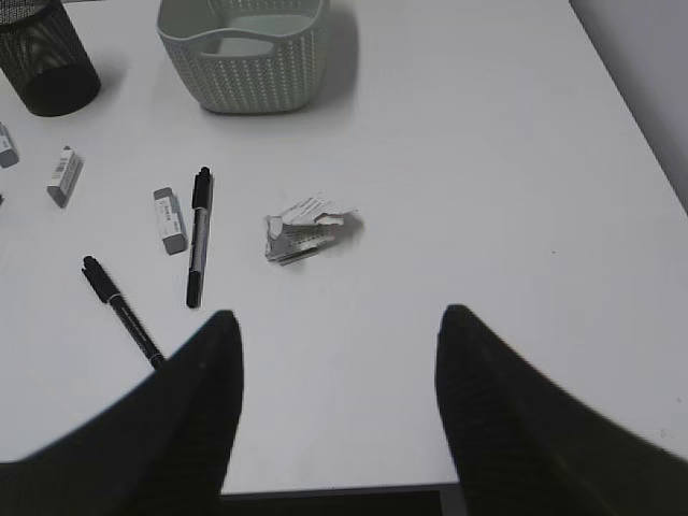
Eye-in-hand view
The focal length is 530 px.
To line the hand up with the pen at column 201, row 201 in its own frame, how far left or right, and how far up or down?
Left 110 millimetres, down 81 millimetres.
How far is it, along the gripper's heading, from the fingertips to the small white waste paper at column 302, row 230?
About 276 millimetres.
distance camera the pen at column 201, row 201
About 440 millimetres.
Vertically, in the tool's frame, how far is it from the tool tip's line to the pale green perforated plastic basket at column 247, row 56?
Up 27 millimetres.
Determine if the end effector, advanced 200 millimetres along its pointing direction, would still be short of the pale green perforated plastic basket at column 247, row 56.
Yes.
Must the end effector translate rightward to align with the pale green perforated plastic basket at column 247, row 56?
No.
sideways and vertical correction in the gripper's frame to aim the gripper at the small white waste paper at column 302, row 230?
Left 25 millimetres, down 91 millimetres.
